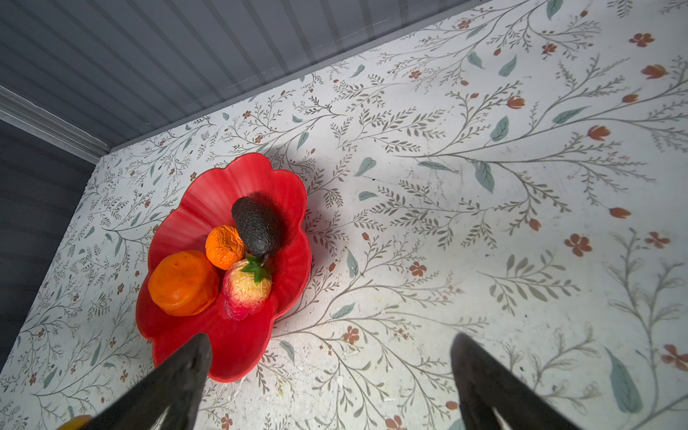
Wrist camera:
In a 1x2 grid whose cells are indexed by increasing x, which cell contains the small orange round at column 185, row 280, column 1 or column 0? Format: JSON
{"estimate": "column 0"}
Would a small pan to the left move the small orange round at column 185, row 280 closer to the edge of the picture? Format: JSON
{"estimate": "no"}
